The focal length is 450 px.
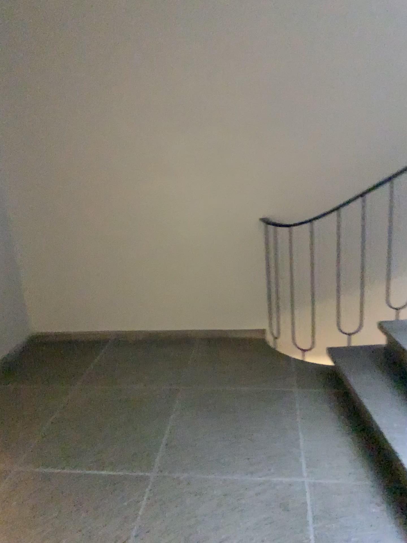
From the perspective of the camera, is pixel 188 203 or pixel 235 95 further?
pixel 188 203

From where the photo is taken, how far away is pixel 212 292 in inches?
129

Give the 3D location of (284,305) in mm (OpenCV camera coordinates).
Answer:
(589, 288, 3234)

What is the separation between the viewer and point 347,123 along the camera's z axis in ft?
9.33

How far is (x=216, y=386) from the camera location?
8.89ft

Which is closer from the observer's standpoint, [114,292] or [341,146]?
[341,146]

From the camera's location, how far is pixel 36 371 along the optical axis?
303cm

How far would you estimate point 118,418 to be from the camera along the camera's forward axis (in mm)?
2455

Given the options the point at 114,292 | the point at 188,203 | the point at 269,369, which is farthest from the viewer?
the point at 114,292

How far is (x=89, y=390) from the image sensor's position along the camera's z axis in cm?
275

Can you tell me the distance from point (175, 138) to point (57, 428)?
1.93 m

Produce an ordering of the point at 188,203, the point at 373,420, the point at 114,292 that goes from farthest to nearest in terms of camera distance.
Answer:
1. the point at 114,292
2. the point at 188,203
3. the point at 373,420

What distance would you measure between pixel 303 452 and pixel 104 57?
8.62 feet

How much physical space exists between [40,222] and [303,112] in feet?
6.58

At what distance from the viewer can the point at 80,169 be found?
3152 mm

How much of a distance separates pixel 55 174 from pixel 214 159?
44.9 inches

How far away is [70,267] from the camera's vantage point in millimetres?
3363

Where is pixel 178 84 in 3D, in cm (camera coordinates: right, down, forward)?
(-16, -118, 292)

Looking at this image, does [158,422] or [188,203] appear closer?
[158,422]

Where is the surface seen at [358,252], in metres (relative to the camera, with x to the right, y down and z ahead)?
(1.03, -0.09, 2.97)

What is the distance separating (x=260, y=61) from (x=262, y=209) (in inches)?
36.9

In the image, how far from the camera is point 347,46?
8.93ft

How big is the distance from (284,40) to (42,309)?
2.55 meters
